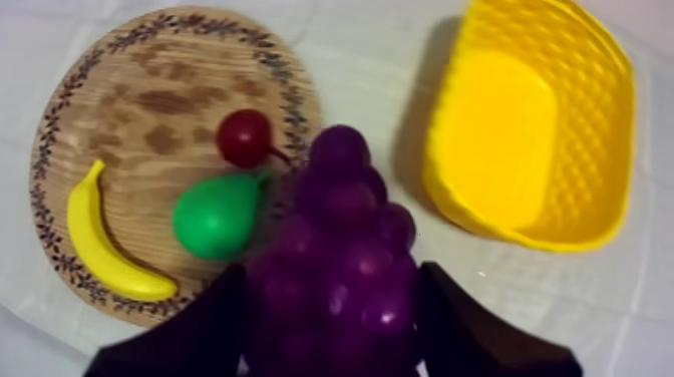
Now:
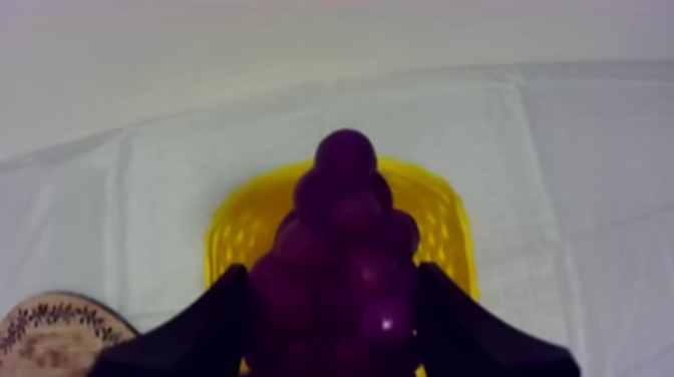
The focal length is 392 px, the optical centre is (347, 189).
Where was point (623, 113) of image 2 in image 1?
out of view
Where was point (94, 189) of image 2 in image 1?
out of view
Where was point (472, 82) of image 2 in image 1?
[621, 37]
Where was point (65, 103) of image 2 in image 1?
out of view
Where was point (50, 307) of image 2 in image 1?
[205, 21]
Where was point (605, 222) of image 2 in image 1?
out of view
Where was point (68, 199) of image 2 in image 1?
out of view
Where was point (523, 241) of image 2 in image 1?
hidden
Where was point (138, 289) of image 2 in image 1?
[319, 38]
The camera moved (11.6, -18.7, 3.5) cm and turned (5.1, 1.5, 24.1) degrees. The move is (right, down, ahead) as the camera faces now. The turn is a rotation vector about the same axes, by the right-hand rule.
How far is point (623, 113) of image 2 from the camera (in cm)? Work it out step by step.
Same point in image 1: out of view, so can't triangulate
Depth by eye: about 41.1 cm
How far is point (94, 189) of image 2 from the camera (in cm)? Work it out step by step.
Same point in image 1: out of view, so can't triangulate
Depth by eye: about 35.9 cm
